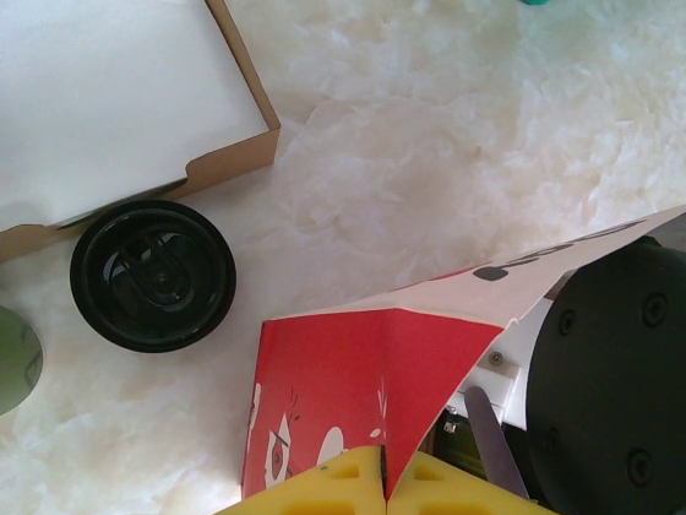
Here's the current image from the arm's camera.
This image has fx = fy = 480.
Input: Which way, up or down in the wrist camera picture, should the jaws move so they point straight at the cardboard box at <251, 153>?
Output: Looks like up.
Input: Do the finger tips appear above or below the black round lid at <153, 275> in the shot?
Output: The finger tips appear below the black round lid at <153, 275> in the shot.
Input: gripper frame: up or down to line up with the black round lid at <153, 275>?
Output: It's down in the gripper's frame.
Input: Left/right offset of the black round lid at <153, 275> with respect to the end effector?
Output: Something like 14cm left.
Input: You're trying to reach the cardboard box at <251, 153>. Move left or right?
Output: My answer: left.
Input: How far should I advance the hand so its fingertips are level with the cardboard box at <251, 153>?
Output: Roughly 25cm ahead of the tips.
